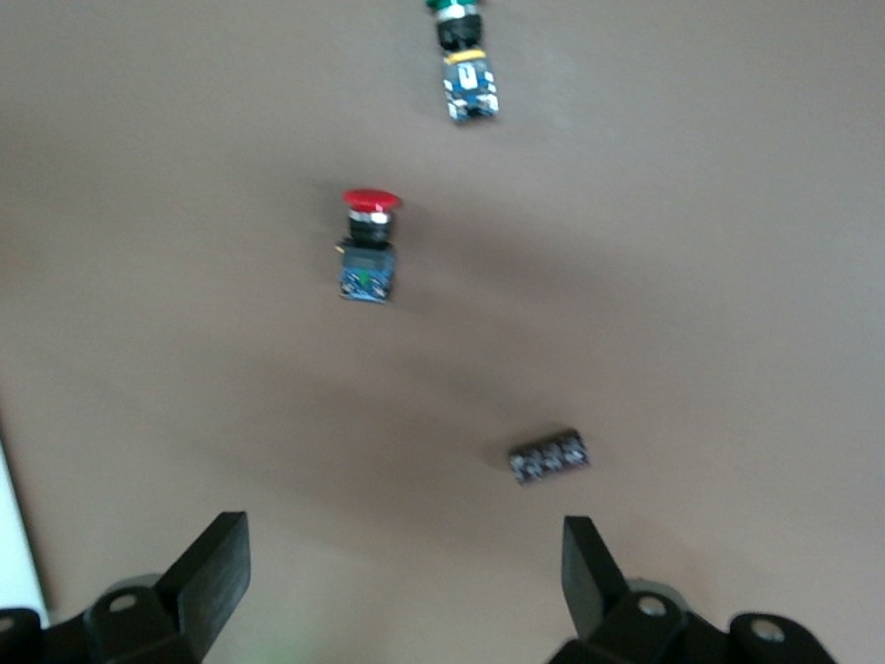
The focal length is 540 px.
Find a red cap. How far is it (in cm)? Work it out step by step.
Location: (361, 199)
Edges: (346, 201), (400, 201)
Size in pixels = 400 - 346 = 54 px
Real size ≈ 3.8 cm
Depth = focal length · real size / size in pixels = 540 · 3.8 / 54 = 38.0 cm
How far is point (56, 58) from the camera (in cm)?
37.9
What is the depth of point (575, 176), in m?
0.386
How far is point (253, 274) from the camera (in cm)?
42.5
